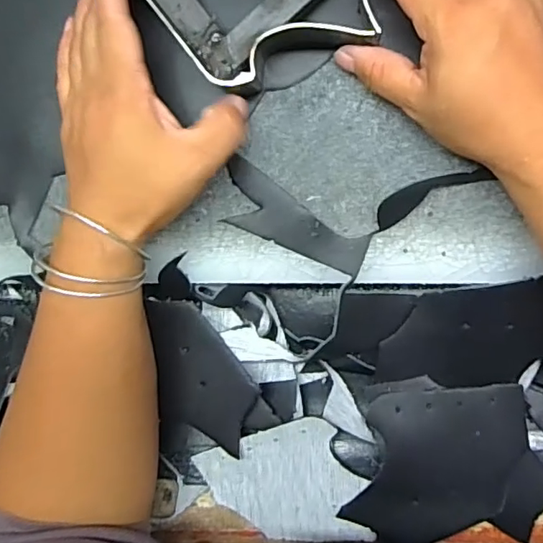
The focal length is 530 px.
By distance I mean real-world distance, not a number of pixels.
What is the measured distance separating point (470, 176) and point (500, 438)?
0.557 feet

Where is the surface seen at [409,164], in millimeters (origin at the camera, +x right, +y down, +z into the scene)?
(83, -65, 315)

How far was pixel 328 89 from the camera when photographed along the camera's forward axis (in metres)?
0.318

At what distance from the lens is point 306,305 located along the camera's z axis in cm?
37.0

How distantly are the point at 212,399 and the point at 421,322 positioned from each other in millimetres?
148

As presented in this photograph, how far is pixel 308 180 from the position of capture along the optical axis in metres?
0.327

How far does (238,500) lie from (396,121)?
0.898ft

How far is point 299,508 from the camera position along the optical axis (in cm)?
36.3

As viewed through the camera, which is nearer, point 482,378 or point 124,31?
point 124,31

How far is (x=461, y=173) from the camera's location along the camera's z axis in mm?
311

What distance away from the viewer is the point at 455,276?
1.047 feet

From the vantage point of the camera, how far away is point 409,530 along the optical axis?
1.128 ft

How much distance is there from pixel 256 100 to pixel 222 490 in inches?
10.32

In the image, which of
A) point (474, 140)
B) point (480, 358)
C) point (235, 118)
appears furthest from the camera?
point (480, 358)

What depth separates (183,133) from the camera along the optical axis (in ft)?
0.937

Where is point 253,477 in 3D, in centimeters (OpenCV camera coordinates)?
(-1.2, 14.1, 36.2)

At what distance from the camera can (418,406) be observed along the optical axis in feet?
1.120

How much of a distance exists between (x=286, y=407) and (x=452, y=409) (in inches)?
4.35

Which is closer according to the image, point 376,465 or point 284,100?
point 284,100

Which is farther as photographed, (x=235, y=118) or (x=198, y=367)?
(x=198, y=367)

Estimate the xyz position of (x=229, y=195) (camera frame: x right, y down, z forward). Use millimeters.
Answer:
(-26, -48, 336)

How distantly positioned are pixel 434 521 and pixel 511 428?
80 millimetres

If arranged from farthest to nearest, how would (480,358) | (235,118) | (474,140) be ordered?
(480,358)
(235,118)
(474,140)
